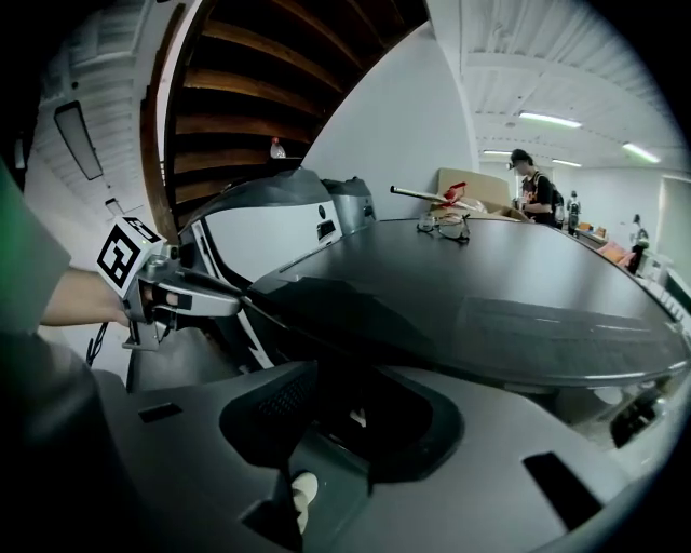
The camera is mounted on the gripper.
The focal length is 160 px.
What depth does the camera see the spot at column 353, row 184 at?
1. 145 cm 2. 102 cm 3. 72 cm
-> 2.
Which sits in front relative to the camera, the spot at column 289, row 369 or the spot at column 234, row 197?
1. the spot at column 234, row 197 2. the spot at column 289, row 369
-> 2.
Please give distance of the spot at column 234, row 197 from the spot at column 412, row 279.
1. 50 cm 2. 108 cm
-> 1.
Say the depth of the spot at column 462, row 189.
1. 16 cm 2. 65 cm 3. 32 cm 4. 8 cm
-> 2.
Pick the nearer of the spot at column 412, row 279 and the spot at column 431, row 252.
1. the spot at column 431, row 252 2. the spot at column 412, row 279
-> 2.
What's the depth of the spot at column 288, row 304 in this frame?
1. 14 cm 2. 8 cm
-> 1.
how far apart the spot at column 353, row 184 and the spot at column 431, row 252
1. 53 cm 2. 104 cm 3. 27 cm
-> 2.
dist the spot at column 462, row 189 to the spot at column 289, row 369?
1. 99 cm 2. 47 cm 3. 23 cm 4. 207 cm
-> 1.
